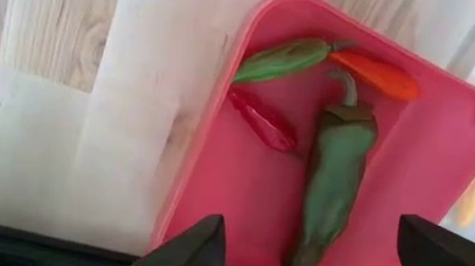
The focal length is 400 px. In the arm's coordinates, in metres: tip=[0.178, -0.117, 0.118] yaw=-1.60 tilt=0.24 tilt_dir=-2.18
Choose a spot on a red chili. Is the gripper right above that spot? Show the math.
Red chili: pixel (263, 123)
Going straight down, the gripper lands at: (251, 101)
Gap right in the picture: about 0.006 m
Gap up in the picture: about -0.012 m
Picture right, in the arm's axes = (cos(yaw), sin(yaw)) = (cos(-1.60), sin(-1.60)) = (-0.029, -1.000)
Picture up, in the arm's axes = (-sin(yaw), cos(yaw)) = (1.000, -0.029)
Move = gap right * picture right + gap up * picture up = 0.006 * (-0.029, -1.000) + (-0.012) * (1.000, -0.029) = (-0.012, -0.006) m
Target = tip + move = (0.178, -0.117) + (-0.012, -0.006) = (0.166, -0.123) m
Length of the move = sqrt((-0.012)^2 + (-0.006)^2) = 0.013 m
Lined up (within 0.02 m)? 0.013 < 0.02, so yes
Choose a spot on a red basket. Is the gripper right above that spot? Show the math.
Red basket: pixel (236, 198)
Going straight down, the gripper lands at: (251, 101)
Gap right in the picture: about -0.010 m
Gap up in the picture: about -0.064 m
Picture right, in the arm's axes = (cos(yaw), sin(yaw)) = (cos(-1.60), sin(-1.60)) = (-0.029, -1.000)
Picture up, in the arm's axes = (-sin(yaw), cos(yaw)) = (1.000, -0.029)
Move = gap right * picture right + gap up * picture up = -0.010 * (-0.029, -1.000) + (-0.064) * (1.000, -0.029) = (-0.064, 0.012) m
Target = tip + move = (0.178, -0.117) + (-0.064, 0.012) = (0.114, -0.105) m
Length of the move = sqrt((-0.064)^2 + 0.012^2) = 0.065 m
Lined up (within 0.02 m)? 0.065 >= 0.02, so no
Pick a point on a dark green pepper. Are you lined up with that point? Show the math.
Dark green pepper: pixel (327, 187)
Going straight down, the gripper lands at: (251, 101)
Gap right in the picture: about 0.037 m
Gap up in the picture: about -0.043 m
Picture right, in the arm's axes = (cos(yaw), sin(yaw)) = (cos(-1.60), sin(-1.60)) = (-0.029, -1.000)
Picture up, in the arm's axes = (-sin(yaw), cos(yaw)) = (1.000, -0.029)
Move = gap right * picture right + gap up * picture up = 0.037 * (-0.029, -1.000) + (-0.043) * (1.000, -0.029) = (-0.044, -0.036) m
Target = tip + move = (0.178, -0.117) + (-0.044, -0.036) = (0.134, -0.153) m
Length of the move = sqrt((-0.044)^2 + (-0.036)^2) = 0.057 m
Lined up (within 0.02 m)? 0.057 >= 0.02, so no
